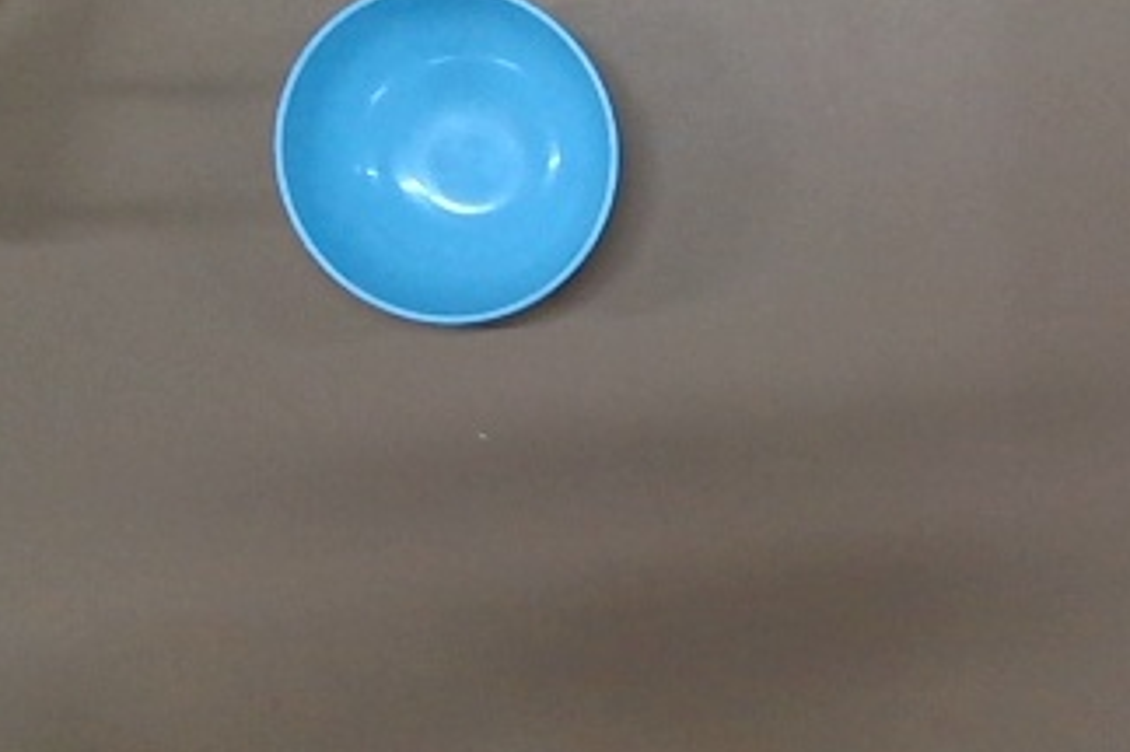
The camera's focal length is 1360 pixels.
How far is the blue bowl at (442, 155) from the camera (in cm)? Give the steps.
True size ~ 13.9 cm
Edges: (280, 96), (615, 208)
Apparent size = sqrt((615 - 280)**2 + (208 - 96)**2) = 353 px
Distance = focal length * true size / apparent size = 1360 * 13.9 / 353 = 53.6 cm
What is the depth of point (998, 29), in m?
0.580
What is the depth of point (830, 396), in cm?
60.2
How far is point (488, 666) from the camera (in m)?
0.617
